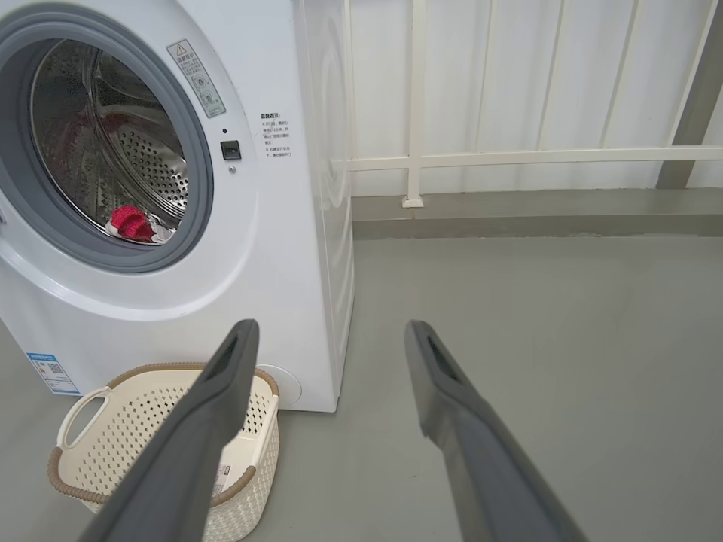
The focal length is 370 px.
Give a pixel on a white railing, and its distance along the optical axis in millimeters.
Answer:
(554, 154), 1335 millimeters

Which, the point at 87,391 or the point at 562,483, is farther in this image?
the point at 87,391

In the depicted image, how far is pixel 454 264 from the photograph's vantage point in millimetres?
1186

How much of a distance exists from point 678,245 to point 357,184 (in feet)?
3.474

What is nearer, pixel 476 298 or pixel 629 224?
pixel 476 298

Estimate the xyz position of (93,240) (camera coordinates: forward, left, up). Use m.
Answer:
(0.562, 0.439, 0.052)

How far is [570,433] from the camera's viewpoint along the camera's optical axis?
0.637 metres

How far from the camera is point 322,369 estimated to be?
1.951 feet

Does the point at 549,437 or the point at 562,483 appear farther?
the point at 549,437

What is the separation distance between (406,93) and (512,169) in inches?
19.71

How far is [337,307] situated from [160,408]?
0.370m

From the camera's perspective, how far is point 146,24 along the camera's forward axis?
1.289 feet

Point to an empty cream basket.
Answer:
(146, 444)

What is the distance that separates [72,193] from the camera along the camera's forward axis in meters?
0.709

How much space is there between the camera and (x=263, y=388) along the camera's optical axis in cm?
57.3

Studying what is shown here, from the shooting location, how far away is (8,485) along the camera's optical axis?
0.539m

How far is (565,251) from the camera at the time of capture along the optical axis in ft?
4.013

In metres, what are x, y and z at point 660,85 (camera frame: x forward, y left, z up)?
(1.252, -0.921, 0.572)

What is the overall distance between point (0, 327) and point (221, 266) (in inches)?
37.83

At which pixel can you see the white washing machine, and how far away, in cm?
(282, 249), 49.2 cm
